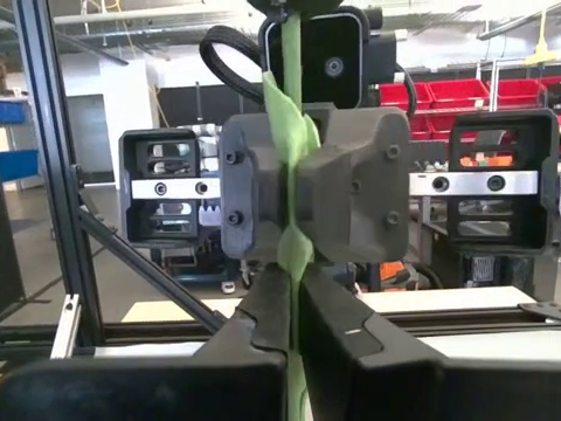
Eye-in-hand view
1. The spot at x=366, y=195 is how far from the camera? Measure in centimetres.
About 14.4 centimetres from the camera.
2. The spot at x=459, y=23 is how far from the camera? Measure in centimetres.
About 439.0 centimetres from the camera.
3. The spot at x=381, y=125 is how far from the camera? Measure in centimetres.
About 14.4 centimetres from the camera.
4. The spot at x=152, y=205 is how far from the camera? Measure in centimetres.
About 17.8 centimetres from the camera.
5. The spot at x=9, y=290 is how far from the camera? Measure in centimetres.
About 254.9 centimetres from the camera.
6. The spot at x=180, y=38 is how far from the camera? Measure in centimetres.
About 450.1 centimetres from the camera.
